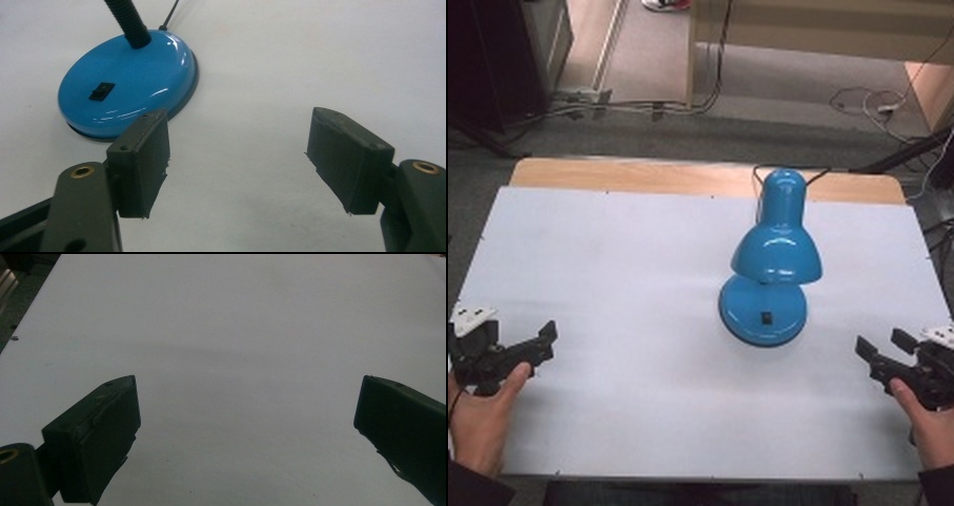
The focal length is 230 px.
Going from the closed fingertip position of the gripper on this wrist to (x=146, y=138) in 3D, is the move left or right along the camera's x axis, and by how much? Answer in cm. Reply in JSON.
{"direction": "left", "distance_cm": 3.5}

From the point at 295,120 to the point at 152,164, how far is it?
0.135 m

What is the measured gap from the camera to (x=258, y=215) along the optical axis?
0.147 m

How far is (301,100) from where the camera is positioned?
196 millimetres

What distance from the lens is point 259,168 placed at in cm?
16.6

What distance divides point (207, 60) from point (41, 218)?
8.38 inches

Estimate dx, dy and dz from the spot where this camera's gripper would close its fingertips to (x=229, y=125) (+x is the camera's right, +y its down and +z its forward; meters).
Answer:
(-0.004, -0.007, 0.080)

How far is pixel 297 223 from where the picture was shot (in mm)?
140

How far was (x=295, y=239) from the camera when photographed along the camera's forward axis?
0.443 ft

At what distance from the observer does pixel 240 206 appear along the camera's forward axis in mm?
152

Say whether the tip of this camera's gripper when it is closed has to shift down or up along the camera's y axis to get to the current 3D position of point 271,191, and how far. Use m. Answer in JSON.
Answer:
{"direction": "down", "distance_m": 0.038}

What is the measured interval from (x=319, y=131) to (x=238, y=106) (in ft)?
0.375

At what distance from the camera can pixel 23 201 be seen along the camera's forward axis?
180mm

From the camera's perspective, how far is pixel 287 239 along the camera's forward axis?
0.136 meters

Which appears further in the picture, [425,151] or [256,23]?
[256,23]

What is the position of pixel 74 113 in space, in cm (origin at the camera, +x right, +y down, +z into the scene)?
(-13.0, -1.1, 19.8)

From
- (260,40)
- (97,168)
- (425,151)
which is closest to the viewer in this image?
(97,168)

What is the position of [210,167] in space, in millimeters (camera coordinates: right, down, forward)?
(-9, 31, 172)

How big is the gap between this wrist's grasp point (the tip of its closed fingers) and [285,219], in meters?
0.068

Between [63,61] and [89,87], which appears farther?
[63,61]

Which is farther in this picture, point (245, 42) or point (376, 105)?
point (245, 42)

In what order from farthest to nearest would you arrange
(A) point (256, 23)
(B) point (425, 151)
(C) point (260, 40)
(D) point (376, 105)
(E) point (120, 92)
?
(A) point (256, 23)
(C) point (260, 40)
(E) point (120, 92)
(D) point (376, 105)
(B) point (425, 151)

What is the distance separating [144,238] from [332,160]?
0.128 m

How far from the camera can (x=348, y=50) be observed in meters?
0.224

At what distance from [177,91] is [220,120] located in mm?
46

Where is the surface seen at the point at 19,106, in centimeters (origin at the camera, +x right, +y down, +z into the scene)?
(-22.8, -2.2, 25.4)

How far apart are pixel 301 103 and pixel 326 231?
10.1cm
